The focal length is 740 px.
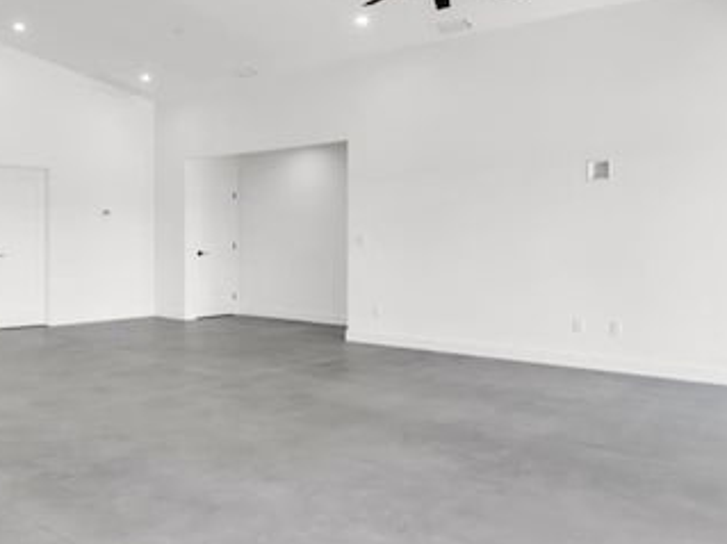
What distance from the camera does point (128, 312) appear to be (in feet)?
35.6

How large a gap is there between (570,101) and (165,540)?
577 centimetres

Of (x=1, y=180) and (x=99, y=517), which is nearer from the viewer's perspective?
(x=99, y=517)

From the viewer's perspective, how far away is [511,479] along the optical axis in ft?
13.1

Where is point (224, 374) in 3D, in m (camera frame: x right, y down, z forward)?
(-1.27, 0.92, 6.63)

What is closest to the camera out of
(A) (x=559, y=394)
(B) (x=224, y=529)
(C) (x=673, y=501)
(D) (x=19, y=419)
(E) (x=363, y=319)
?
(B) (x=224, y=529)

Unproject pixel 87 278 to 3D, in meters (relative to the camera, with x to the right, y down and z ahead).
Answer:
(-4.00, 0.10, 10.32)

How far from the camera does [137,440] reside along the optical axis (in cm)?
443

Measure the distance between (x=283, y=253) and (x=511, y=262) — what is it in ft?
13.9

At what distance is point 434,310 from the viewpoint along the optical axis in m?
8.24

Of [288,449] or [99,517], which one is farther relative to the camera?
[288,449]

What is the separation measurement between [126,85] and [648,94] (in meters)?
6.84

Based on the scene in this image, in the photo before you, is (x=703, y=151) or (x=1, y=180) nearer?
(x=703, y=151)

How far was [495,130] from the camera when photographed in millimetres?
7760

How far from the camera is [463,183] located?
7.97m

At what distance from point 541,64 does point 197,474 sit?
536 centimetres

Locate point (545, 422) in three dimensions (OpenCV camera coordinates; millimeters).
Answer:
(1187, 1003, 5242)

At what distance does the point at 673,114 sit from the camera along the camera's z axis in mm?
6784

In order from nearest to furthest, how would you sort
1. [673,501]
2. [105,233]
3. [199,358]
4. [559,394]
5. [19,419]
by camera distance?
[673,501] < [19,419] < [559,394] < [199,358] < [105,233]

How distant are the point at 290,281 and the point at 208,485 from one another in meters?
7.34

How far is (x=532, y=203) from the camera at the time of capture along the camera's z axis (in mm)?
7543

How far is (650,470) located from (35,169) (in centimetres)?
840

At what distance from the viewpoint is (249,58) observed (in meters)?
8.88
